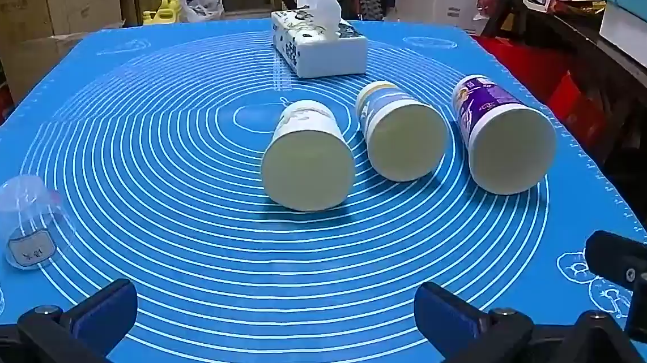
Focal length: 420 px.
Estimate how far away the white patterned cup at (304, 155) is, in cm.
29.5
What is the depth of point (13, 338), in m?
0.080
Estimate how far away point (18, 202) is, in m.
0.252
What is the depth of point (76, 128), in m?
0.413
